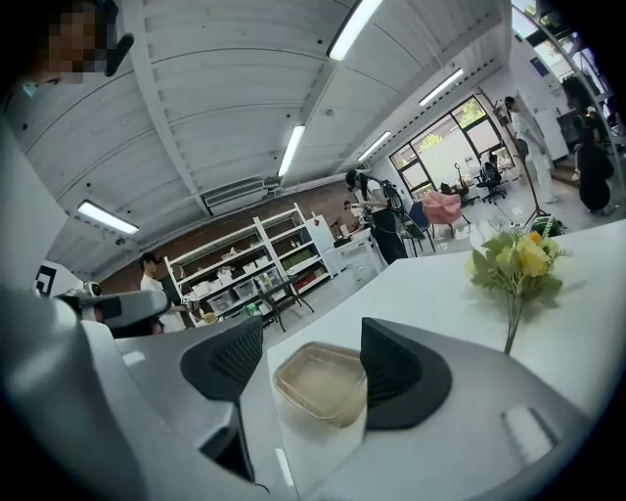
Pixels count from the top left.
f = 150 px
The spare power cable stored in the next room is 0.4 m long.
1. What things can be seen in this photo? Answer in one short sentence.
There are yellow flowers, a shallow plastic container, black gripper jaws, white shelves, chairs, ceiling lights and several people.
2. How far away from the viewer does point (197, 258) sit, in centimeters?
Point (197, 258) sits about 282 centimetres away.
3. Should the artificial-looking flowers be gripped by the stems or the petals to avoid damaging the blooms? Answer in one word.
Stems
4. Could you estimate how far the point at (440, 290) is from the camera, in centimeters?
That's 28 centimetres.
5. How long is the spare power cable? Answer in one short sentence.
The spare power cable is 0.4 m long.
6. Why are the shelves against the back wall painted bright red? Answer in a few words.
They aren't red; they're white.
